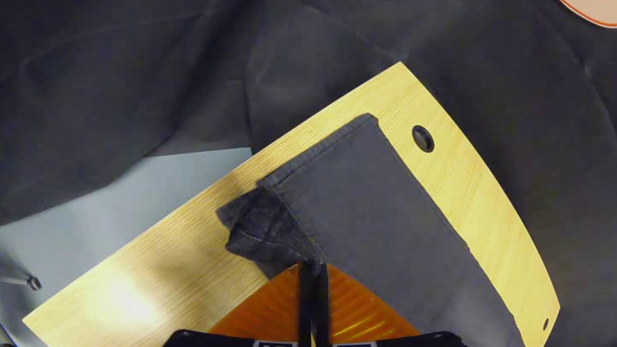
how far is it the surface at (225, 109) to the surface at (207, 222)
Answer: approximately 0.698 m
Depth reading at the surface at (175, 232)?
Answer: approximately 0.229 m
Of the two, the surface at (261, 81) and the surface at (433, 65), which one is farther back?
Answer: the surface at (261, 81)
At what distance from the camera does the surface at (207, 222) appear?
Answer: approximately 0.245 m
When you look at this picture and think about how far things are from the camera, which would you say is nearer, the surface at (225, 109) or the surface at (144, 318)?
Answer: the surface at (144, 318)
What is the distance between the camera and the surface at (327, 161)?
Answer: approximately 0.328 m
